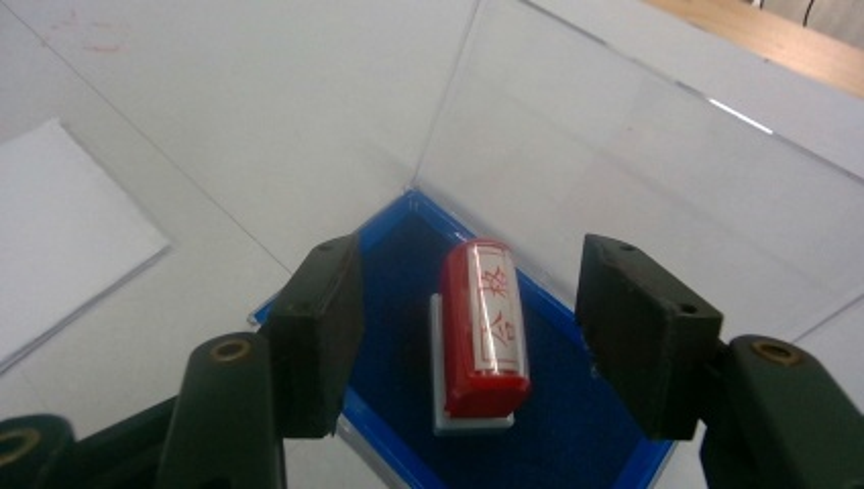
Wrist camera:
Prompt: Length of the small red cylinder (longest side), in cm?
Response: 5.5

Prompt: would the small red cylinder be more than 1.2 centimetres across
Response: Yes.

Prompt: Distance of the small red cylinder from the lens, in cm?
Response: 11.9

